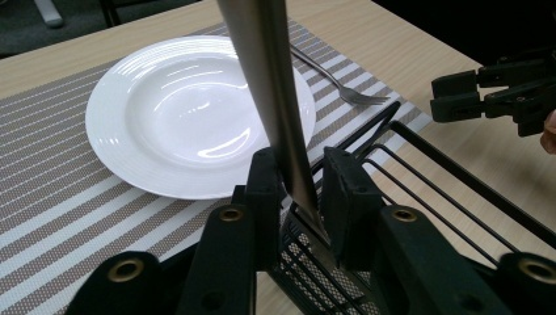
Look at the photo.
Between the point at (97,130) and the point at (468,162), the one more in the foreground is the point at (97,130).
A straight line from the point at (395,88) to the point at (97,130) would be 13.4 inches long.
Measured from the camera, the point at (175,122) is 11.4 inches away.
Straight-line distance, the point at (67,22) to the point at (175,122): 60.0 inches.
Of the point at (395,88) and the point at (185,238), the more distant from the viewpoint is the point at (395,88).
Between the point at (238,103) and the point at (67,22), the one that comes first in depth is the point at (238,103).
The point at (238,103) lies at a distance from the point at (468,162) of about 10.4 inches.
